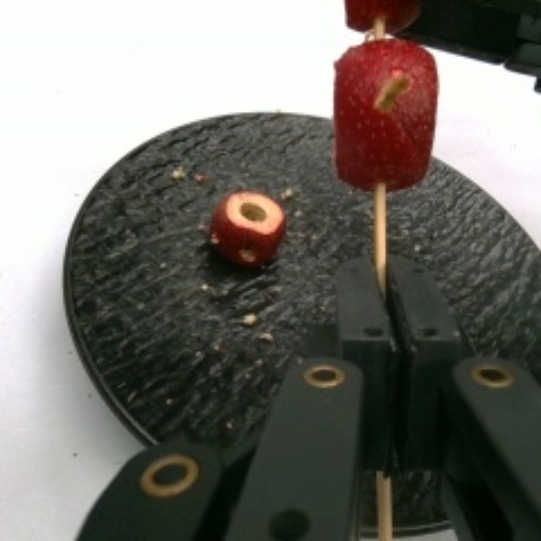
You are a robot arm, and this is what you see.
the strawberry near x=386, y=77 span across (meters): 0.018
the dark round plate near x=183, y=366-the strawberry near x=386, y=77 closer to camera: strawberry
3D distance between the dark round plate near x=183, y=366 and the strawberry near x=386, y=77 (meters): 0.115
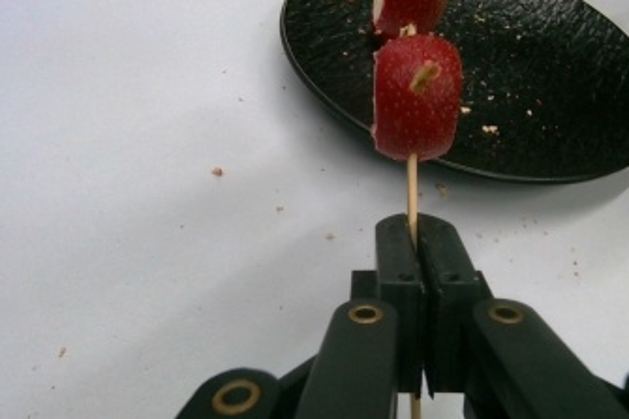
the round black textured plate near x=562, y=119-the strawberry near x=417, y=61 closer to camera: strawberry
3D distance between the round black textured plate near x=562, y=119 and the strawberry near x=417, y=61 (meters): 0.156
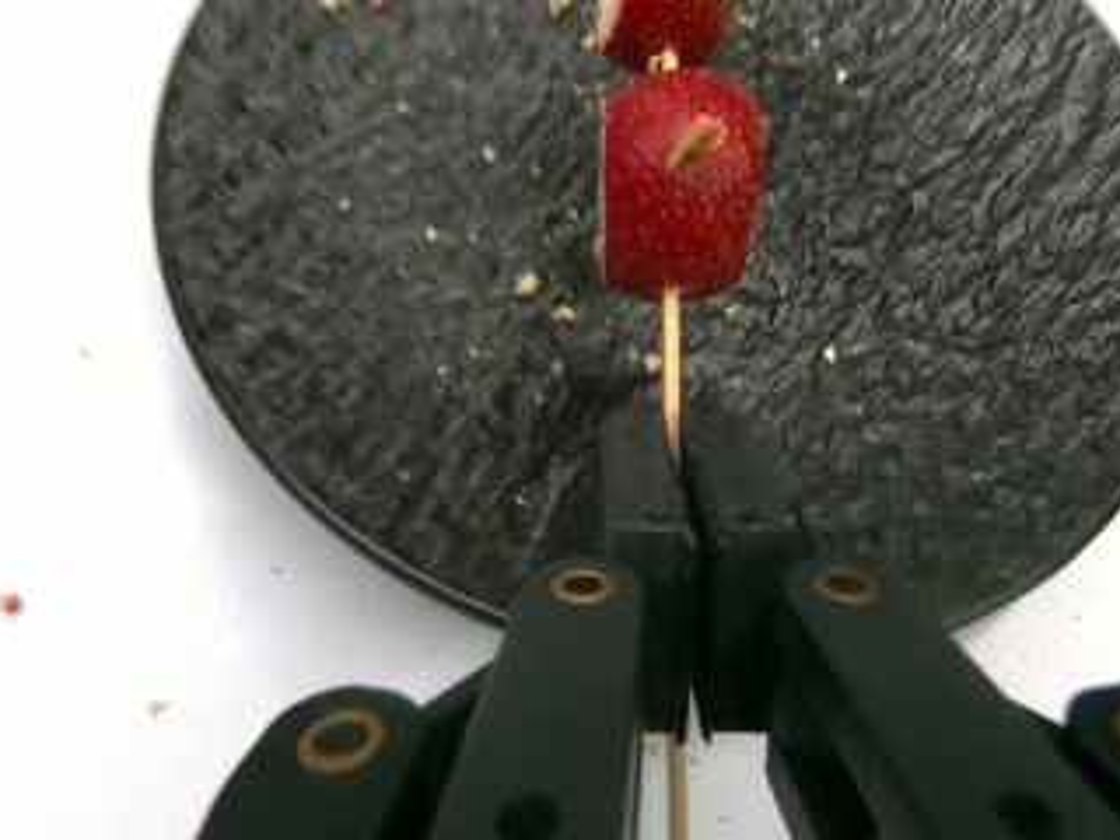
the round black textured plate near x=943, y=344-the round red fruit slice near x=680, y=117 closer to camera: round red fruit slice
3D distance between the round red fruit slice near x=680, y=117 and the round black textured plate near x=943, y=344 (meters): 0.089
